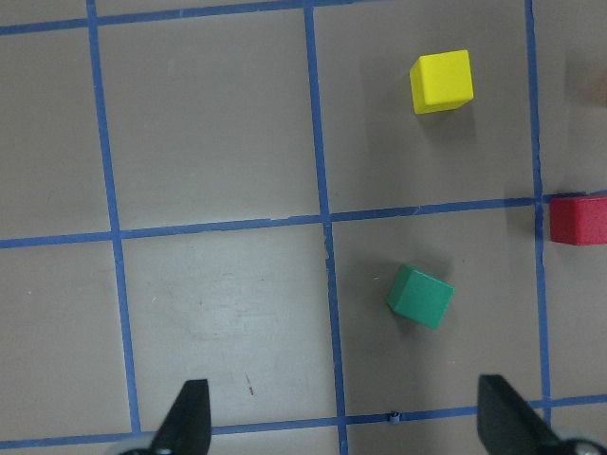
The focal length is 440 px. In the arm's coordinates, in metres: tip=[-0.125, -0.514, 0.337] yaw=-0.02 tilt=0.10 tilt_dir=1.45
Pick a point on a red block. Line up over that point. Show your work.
Red block: pixel (579, 218)
Where the gripper would land: (316, 275)
Gap right in the picture ≈ 0.268 m
Gap up in the picture ≈ 0.060 m
Picture right, in the arm's axes = (cos(yaw), sin(yaw)) = (cos(-0.02), sin(-0.02)) = (1.000, -0.020)
Picture up, in the arm's axes = (-sin(yaw), cos(yaw)) = (0.020, 1.000)
Move = gap right × picture right + gap up × picture up = 0.268 × (1.000, -0.020) + 0.060 × (0.020, 1.000) = (0.269, 0.055) m
New position = tip + move = (-0.125, -0.514) + (0.269, 0.055) = (0.144, -0.459) m
Distance to move = √(0.269² + 0.055²) = 0.275 m
Lined up to begin with (within 0.02 m)? 0.275 ≥ 0.02, so no
